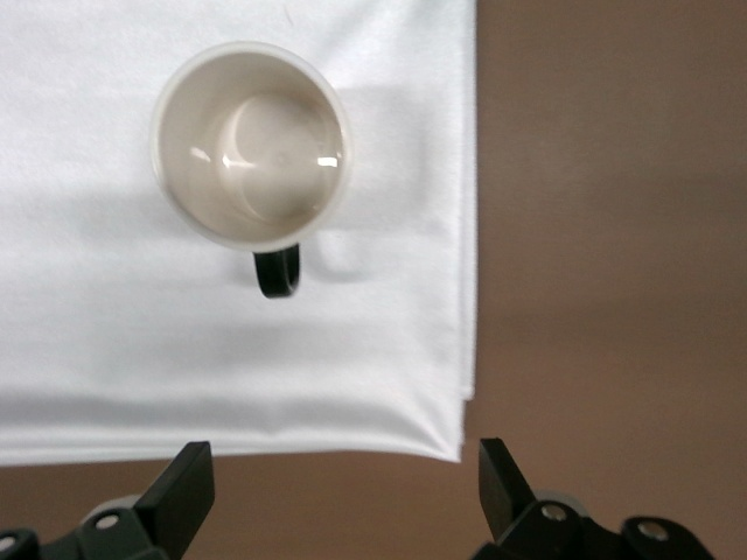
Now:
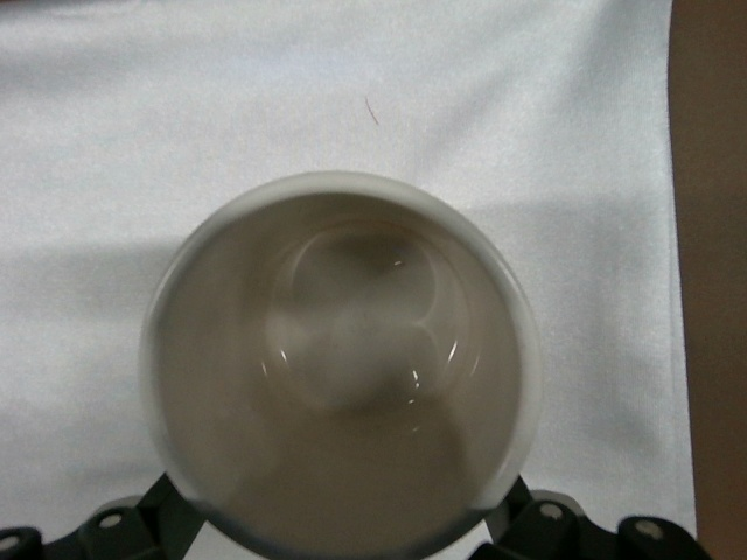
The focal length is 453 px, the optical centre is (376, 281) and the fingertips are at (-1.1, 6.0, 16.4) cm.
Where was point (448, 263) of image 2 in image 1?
[334, 122]
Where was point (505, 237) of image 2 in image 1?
[372, 108]
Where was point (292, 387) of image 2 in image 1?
[234, 196]
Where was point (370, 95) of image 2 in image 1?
[288, 4]
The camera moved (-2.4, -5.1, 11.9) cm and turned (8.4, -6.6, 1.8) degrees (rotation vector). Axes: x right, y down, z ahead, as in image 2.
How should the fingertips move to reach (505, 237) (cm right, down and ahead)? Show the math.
Same point in image 1: (372, 108)
Lens distortion: small
Without the rotation = (372, 108) rotated by (-8.4, 6.6, -1.8) degrees = (419, 179)
Shift in x = 419 − 505 = -86 px
Pixels from centre = 419 − 376 = 43 px
Depth = (focal length × move right − pixels from centre × move ahead) ÷ shift = (453 × (-2.4) − 43 × 11.9) ÷ (-86) = (-1087.2 − 511.7) ÷ (-86) = -1598.9 ÷ (-86) = 18.6 cm
Right of the camera = (x − centre x) × depth ÷ focal length = (505 − 376) × 18.6 ÷ 453 = 5.3 cm
Down from the camera = (y − centre y) × depth ÷ focal length = (237 − 281) × 18.6 ÷ 453 = -1.8 cm
From the fingertips = (right, down, depth) − fingertips = (5.3, -1.8, 18.6) − (-1.1, 6.0, 16.4) = (6.4, -7.8, 2.2) cm
Between the fingers? no
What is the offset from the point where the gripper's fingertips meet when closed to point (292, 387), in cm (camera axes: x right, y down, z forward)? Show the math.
Same point in image 1: (234, 196)
Lens distortion: small
Without the rotation = (234, 196) rotated by (-8.4, 6.6, -1.8) degrees = (290, 268)
Shift in y = 268 − 387 = -119 px
Pixels from centre = 268 − 281 = -13 px
Depth = (focal length × move down − pixels from centre × move ahead) ÷ shift = (453 × (-5.1) − (-13) × 11.9) ÷ (-119) = (-2310.3 − (-154.7)) ÷ (-119) = -2155.6 ÷ (-119) = 18.1 cm
Right of the camera = (x − centre x) × depth ÷ focal length = (292 − 376) × 18.1 ÷ 453 = -3.4 cm
Down from the camera = (y − centre y) × depth ÷ focal length = (387 − 281) × 18.1 ÷ 453 = 4.2 cm
From the fingertips = (right, down, depth) − fingertips = (-3.4, 4.2, 18.1) − (-1.1, 6.0, 16.4) = (-2.3, -1.8, 1.7) cm
Between the fingers? no
